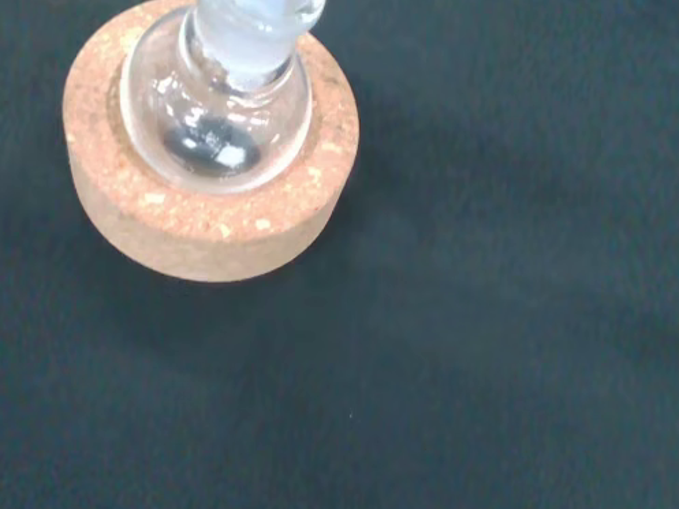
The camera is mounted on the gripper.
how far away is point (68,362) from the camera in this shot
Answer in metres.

0.219 m from the camera.

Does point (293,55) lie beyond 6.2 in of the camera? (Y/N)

Y.

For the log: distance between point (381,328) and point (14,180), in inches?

About 4.4 in.

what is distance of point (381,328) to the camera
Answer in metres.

Roughly 0.242 m.

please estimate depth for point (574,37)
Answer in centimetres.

30.4 cm from the camera.

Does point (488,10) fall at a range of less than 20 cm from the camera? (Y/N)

N.

